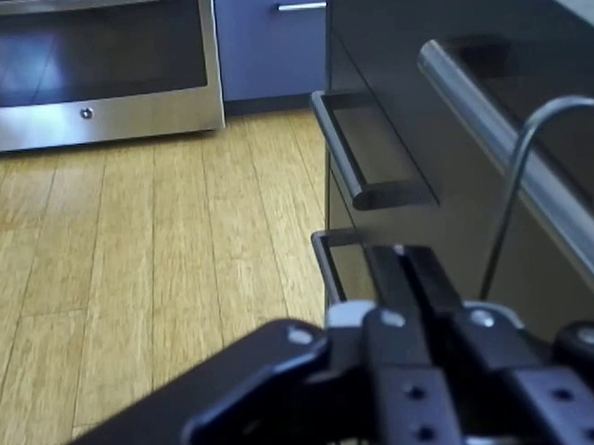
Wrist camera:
Q1. distance camera the bar handle @ [561, 197]
Use inches. No need to be exact. Just the number.
A1. 7

Q2. Distance of the spot at [544, 96] relative to the bar handle @ [561, 197]? Use inches. No need to be exact. Just the number.
A2. 2

Q3. Which is the more faraway one, the spot at [452, 279] or the spot at [544, 96]?
A3. spot at [452, 279]

Q4. How far is the spot at [266, 23] from where the picture was taken? Use inches. No need to be exact. Just the number.
A4. 68

Q5. Quick one: depth of the spot at [196, 10]? Use inches. No need to be exact. Just the number.
A5. 65

Q6. Could you tell me how far apart the spot at [117, 65] and the spot at [266, 23] really are? Use inches. No need to be exact. Just the number.
A6. 16

Q7. Range to the spot at [379, 78]? Use inches. No need to be exact. Just the number.
A7. 18

